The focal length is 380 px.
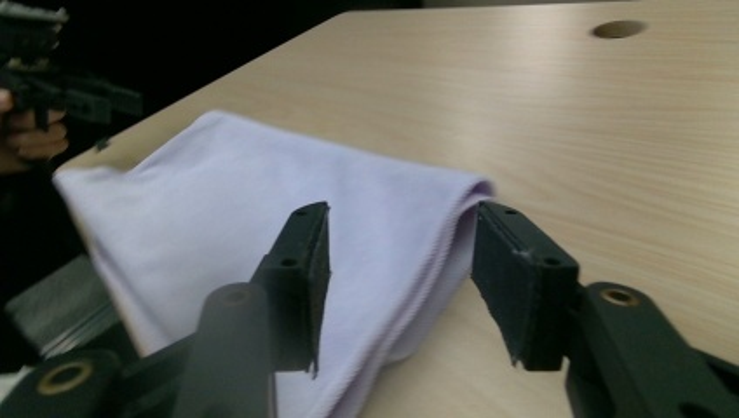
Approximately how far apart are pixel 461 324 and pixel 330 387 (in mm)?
73

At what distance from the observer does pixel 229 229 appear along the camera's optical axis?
0.31 metres

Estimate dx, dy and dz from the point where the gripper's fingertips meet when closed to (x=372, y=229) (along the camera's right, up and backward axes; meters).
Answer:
(-0.007, -0.008, -0.159)

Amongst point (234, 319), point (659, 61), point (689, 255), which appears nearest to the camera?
point (234, 319)

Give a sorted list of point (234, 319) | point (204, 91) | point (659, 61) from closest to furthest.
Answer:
point (234, 319) → point (659, 61) → point (204, 91)

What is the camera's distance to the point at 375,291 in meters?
0.23

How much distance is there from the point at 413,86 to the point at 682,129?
251 millimetres

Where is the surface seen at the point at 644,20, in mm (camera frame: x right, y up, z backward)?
(289, 199, -395)

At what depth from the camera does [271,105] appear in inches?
19.76

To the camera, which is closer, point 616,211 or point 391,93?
point 616,211

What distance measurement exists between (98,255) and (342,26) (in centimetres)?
55.4

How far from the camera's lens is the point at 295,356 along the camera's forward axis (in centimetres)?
7.7

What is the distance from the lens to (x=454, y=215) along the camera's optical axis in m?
0.24

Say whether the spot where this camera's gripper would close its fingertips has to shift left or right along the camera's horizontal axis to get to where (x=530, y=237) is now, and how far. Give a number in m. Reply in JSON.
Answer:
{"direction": "right", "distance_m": 0.025}

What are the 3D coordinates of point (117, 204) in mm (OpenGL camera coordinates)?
(-253, 4, -379)

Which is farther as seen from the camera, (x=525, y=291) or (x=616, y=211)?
(x=616, y=211)

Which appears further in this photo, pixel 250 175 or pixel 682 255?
pixel 250 175

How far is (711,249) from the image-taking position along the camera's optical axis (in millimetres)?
191

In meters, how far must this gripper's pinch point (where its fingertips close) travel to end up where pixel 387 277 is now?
0.13

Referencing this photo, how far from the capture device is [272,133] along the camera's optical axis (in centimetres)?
41.2

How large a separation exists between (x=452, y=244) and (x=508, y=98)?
0.19 metres

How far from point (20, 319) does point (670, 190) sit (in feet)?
6.37

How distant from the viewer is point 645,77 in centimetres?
31.8

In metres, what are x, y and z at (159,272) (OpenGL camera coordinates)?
(-0.159, -0.049, -0.286)

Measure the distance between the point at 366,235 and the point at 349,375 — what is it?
106 mm

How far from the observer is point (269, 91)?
0.55 meters

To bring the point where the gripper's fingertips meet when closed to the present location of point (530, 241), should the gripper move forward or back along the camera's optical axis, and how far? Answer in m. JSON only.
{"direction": "back", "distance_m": 0.034}
